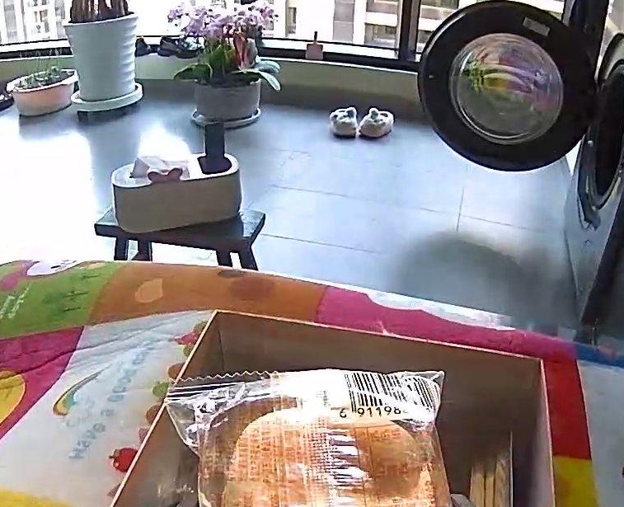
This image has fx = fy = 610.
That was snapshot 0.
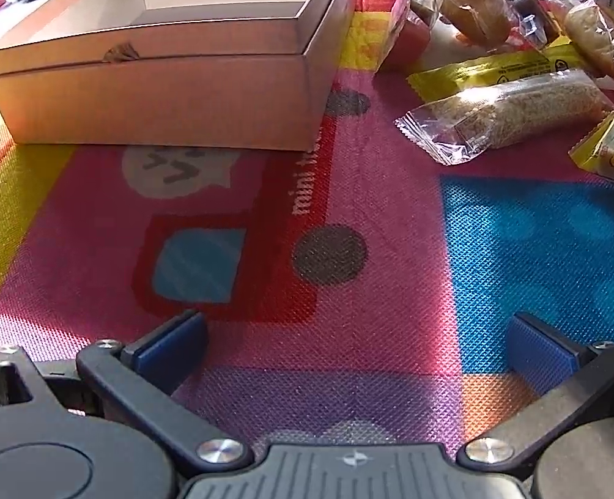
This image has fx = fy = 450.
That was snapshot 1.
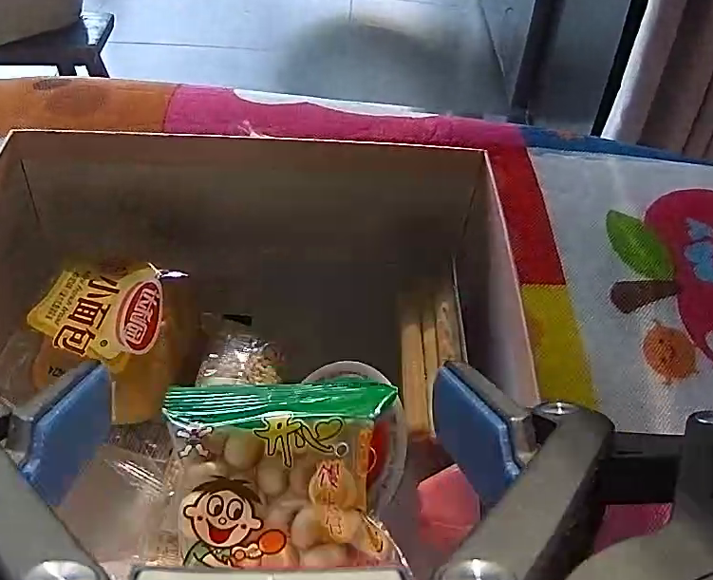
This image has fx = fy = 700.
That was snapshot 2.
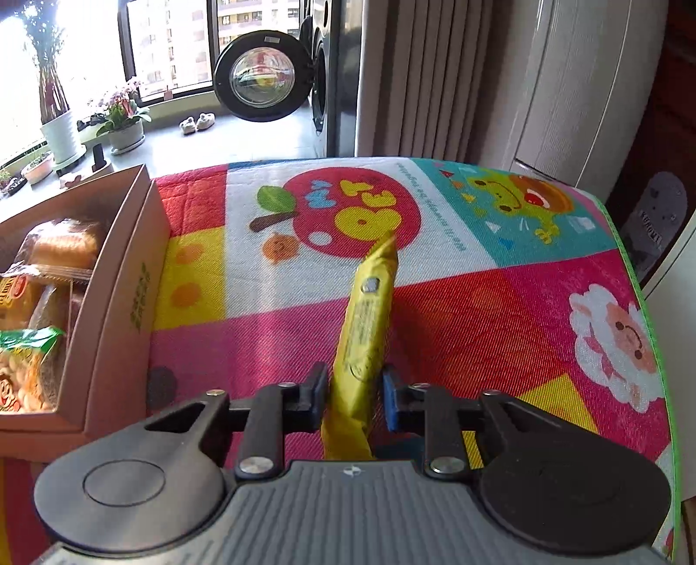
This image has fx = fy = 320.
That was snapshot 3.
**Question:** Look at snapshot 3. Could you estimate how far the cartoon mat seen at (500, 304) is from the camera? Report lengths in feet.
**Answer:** 0.7 feet.

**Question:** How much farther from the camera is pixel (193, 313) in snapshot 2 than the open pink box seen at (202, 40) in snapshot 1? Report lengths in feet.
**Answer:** 0.3 feet.

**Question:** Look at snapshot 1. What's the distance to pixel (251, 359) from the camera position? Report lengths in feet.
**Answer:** 0.5 feet.

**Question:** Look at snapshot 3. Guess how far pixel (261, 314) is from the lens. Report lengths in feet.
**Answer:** 0.7 feet.

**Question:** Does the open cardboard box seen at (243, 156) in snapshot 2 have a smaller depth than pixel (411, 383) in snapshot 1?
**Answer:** No.

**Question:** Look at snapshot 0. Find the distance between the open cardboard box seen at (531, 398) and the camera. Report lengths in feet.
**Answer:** 1.1 feet.

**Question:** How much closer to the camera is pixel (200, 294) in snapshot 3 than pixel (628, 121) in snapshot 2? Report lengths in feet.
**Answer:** 2.0 feet.

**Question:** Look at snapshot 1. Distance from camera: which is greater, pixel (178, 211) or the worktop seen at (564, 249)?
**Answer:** Pixel (178, 211).

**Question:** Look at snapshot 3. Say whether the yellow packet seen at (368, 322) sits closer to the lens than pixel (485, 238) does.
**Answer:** Yes.

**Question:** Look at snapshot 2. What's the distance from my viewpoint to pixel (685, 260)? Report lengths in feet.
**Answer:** 1.1 feet.

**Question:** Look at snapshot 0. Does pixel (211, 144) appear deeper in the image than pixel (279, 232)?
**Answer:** No.

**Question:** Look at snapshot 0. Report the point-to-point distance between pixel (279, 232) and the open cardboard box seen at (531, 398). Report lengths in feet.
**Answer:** 4.6 feet.

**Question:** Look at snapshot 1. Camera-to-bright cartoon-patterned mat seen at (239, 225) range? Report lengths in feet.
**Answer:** 0.6 feet.

